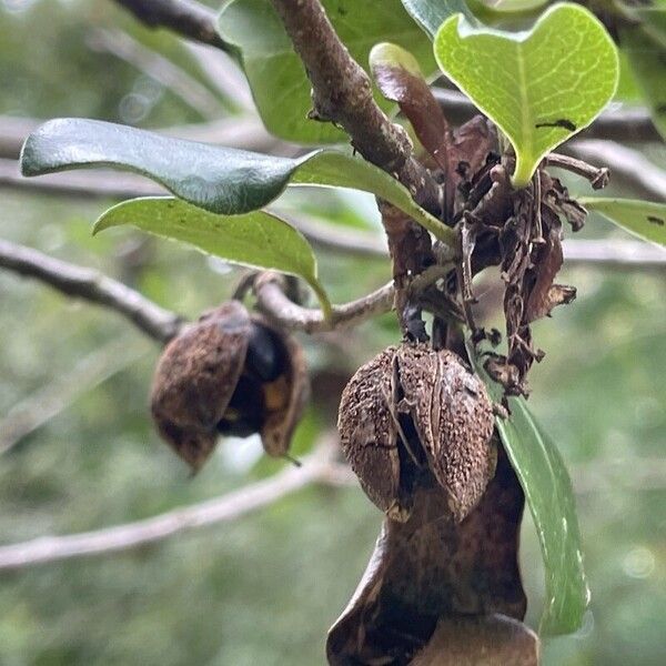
(1) Would you mind estimating how wide the split seed pod seen at (417, 430) is in mm? No need to be exact.
Solution: 14 millimetres
(2) How wide is the thin twig seen at (313, 315), for grasping purposes in mm? No need to be exact.
Solution: 2 millimetres
(3) The thin twig seen at (313, 315) and the brown seed capsule seen at (451, 422): which of them is farther from the lens?
Solution: the thin twig
